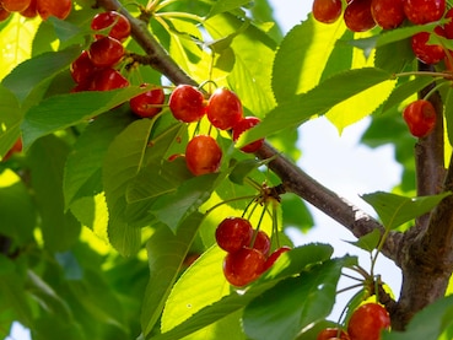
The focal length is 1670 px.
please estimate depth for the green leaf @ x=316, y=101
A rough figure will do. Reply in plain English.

The camera sees the green leaf @ x=316, y=101 at a depth of 32 inches.

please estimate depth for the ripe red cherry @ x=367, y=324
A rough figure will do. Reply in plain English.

The camera sees the ripe red cherry @ x=367, y=324 at a depth of 33 inches.

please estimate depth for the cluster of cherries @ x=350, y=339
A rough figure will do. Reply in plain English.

The camera sees the cluster of cherries @ x=350, y=339 at a depth of 33 inches.

